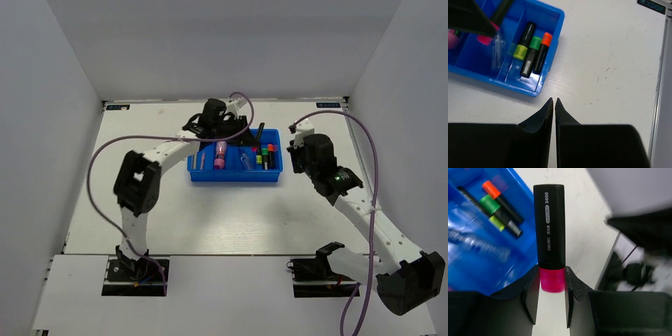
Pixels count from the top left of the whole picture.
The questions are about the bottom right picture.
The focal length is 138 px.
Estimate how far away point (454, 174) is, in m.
0.20
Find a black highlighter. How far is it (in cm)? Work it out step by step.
Pixel: (550, 224)
Endpoints: (536, 239), (565, 238)
Size in the image = √((565 − 536)² + (239 − 238)²) = 29 px
Real size ≈ 2.6 cm
Depth = focal length × real size / size in the image = 138 × 2.6 / 29 = 12.4 cm
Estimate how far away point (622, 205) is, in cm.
60.8
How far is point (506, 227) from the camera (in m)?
0.30
